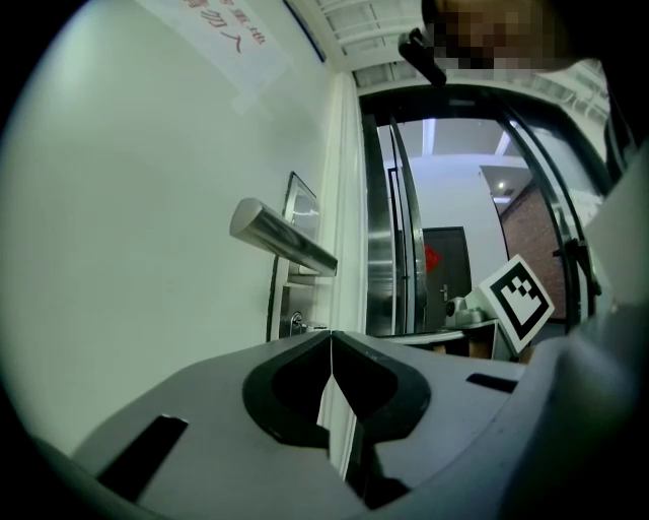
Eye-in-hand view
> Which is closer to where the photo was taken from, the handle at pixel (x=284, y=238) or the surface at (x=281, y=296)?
handle at pixel (x=284, y=238)
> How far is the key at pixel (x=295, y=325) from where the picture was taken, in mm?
182
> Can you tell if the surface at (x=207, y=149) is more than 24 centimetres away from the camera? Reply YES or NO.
NO.
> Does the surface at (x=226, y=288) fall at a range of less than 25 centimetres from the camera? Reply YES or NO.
YES.
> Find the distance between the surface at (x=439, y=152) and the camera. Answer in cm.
339
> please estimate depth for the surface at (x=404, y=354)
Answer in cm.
7
